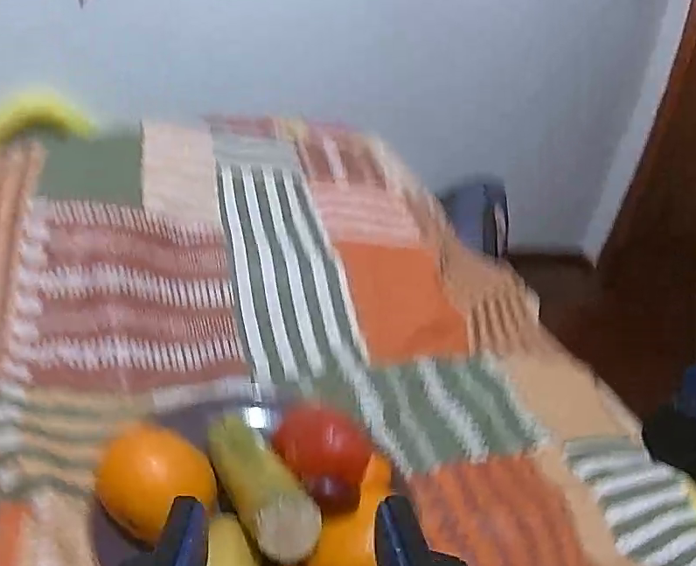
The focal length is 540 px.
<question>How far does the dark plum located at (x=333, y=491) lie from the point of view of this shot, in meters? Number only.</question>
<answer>0.254</answer>
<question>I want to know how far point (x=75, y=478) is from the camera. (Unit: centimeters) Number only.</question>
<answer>28.8</answer>
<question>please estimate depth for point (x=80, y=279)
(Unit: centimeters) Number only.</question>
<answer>41.8</answer>
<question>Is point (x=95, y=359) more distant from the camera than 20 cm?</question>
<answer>Yes</answer>
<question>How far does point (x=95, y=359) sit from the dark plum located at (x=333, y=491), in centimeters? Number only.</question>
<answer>23.1</answer>
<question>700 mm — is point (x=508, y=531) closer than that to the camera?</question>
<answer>Yes</answer>
